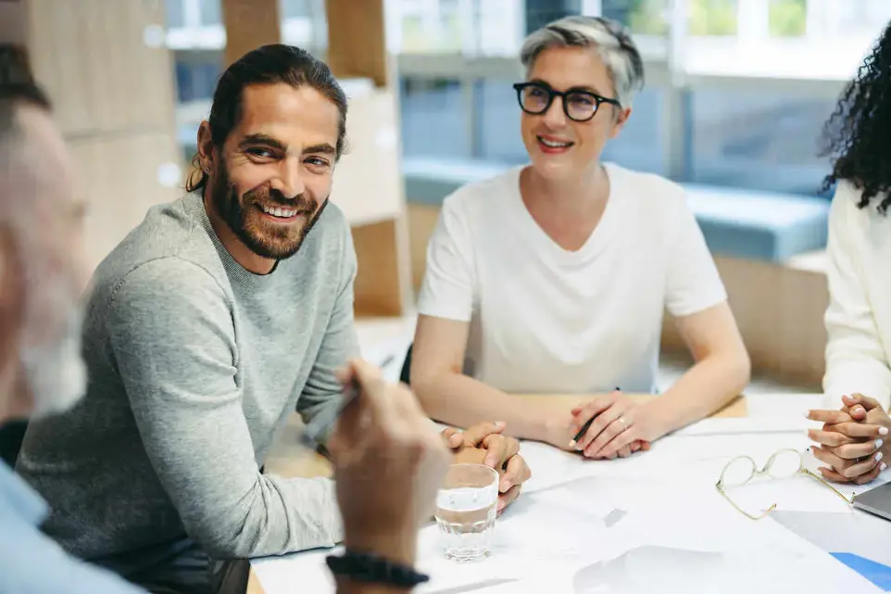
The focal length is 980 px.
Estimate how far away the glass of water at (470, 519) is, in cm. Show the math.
Endpoints: (470, 463), (461, 562)
Physical span ≈ 12.1 cm
Apparent span = √((470 − 461)² + (562 − 463)²) = 99 px
Distance from the camera = focal length × physical span / apparent span = 980 × 12.1 / 99 = 119.8 cm
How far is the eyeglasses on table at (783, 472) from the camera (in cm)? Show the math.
Endpoints: (715, 483), (850, 505)
Physical span ≈ 19.5 cm
Apparent span = √((850 − 715)² + (505 − 483)²) = 137 px
Distance from the camera = focal length × physical span / apparent span = 980 × 19.5 / 137 = 139.5 cm
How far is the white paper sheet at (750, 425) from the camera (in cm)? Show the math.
Endpoints: (685, 427), (813, 424)
Physical span ≈ 20.3 cm
Apparent span = √((813 − 685)² + (427 − 424)²) = 128 px
Distance from the camera = focal length × physical span / apparent span = 980 × 20.3 / 128 = 155.4 cm
